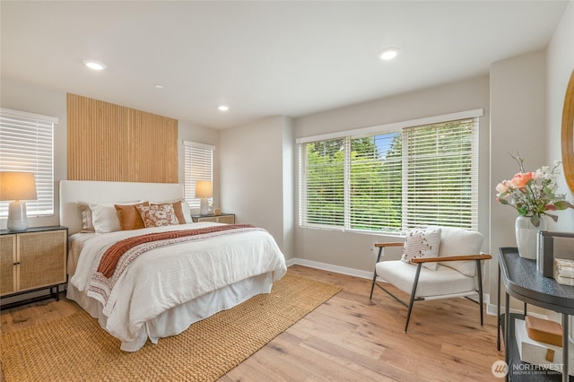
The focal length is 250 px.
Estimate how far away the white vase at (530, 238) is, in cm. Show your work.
Opposite edges: (529, 217), (529, 259)
Actual size ≈ 29.5 cm
Size in the image = 259 - 217 = 42 px
Distance from the camera = focal length × actual size / size in the image = 250 × 29.5 / 42 = 175.6 cm
